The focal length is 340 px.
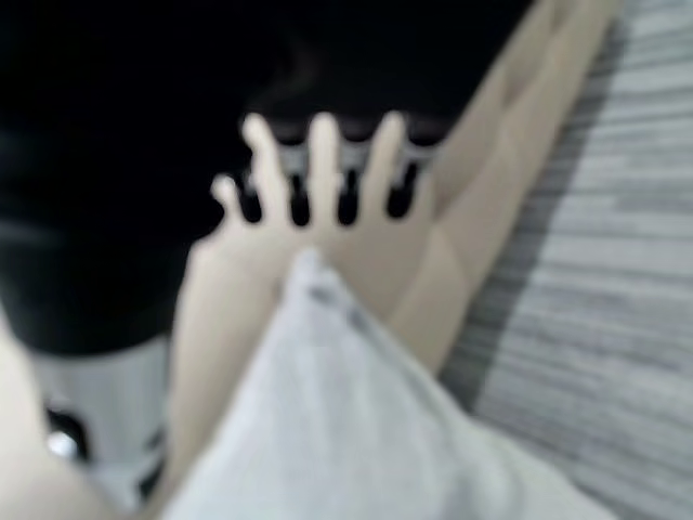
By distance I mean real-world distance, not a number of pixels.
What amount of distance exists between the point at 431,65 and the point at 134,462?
0.15 meters

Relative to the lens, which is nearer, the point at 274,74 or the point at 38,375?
the point at 274,74

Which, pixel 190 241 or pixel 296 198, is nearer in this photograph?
pixel 190 241

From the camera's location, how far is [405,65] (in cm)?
6.8

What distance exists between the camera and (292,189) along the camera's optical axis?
141 millimetres

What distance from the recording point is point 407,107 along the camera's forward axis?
7.9 centimetres

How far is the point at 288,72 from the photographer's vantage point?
6.2 cm

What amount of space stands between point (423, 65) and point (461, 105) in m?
0.01

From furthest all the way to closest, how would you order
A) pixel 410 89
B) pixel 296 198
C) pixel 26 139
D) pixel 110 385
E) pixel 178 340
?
pixel 178 340
pixel 296 198
pixel 110 385
pixel 410 89
pixel 26 139

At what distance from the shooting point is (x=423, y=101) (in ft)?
0.25

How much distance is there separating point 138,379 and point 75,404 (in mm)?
20

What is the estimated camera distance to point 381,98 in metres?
0.07

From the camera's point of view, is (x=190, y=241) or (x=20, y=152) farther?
(x=190, y=241)

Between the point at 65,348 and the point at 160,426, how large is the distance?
51 mm

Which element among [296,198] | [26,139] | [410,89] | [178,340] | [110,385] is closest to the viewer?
[26,139]

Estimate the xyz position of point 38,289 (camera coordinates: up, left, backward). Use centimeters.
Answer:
(-0.3, 6.8, -8.0)

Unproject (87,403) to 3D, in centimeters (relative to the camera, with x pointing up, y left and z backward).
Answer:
(-3.9, 7.4, -10.4)

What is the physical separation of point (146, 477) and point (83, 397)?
0.05m

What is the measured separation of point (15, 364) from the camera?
0.21m

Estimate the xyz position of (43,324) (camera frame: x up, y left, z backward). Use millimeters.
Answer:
(-12, 72, -86)

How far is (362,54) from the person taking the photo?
0.07 m

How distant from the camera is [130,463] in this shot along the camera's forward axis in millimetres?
124

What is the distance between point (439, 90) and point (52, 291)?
0.10 metres
